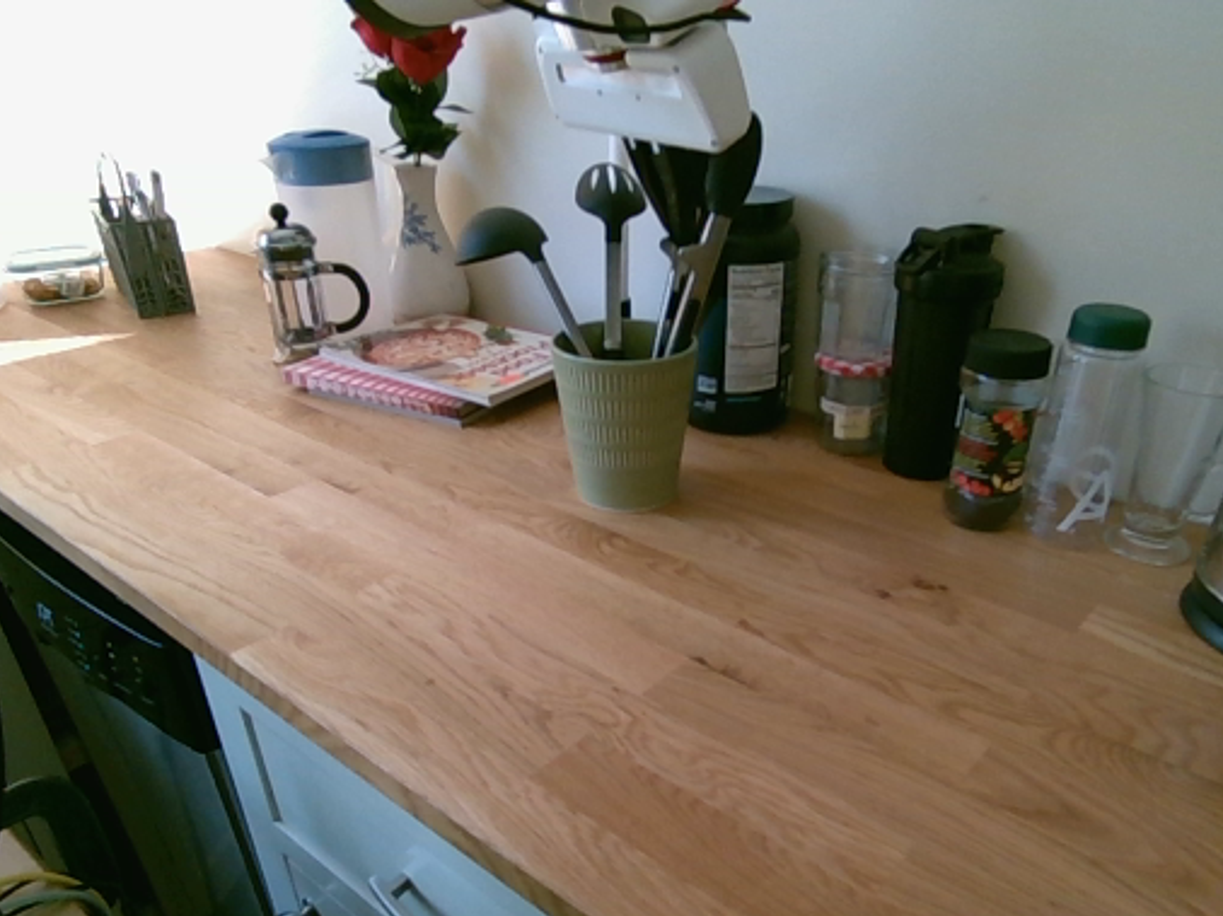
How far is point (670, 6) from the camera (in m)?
0.623
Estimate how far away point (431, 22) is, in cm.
62.3
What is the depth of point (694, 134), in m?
0.686
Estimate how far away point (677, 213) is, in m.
0.786
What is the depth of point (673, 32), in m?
0.628
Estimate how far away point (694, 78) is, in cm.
64.3
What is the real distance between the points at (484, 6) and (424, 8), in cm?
4.1
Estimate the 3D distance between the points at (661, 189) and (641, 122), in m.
0.062
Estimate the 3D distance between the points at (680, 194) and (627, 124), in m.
0.069
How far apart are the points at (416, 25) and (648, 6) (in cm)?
15.3
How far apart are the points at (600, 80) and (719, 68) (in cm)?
12.1
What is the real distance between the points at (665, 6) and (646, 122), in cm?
10.1
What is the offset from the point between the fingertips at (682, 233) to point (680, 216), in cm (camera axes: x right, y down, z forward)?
-0.2, -0.5, -2.4
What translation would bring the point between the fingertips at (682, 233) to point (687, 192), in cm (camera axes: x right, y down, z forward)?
0.4, -2.2, -3.3
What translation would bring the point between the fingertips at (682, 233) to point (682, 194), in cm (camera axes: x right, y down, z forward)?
0.0, -1.9, -3.5
